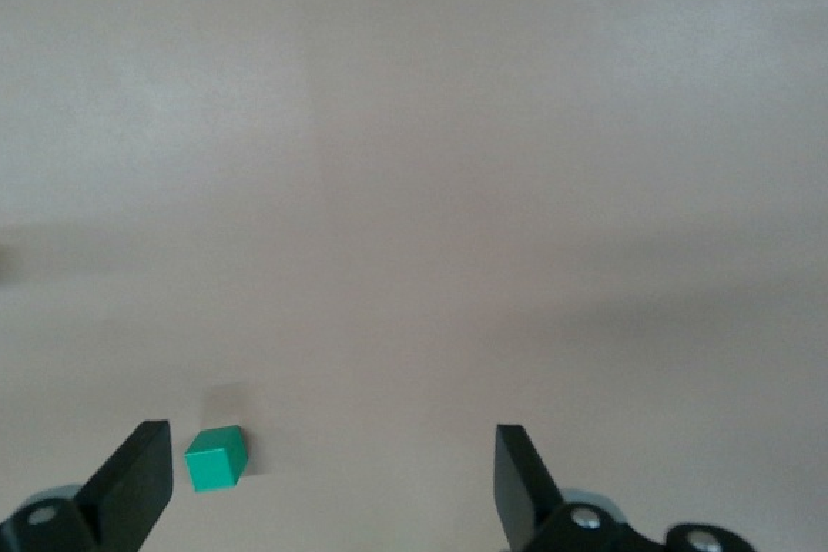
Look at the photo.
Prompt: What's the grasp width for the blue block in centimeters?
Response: 6.6

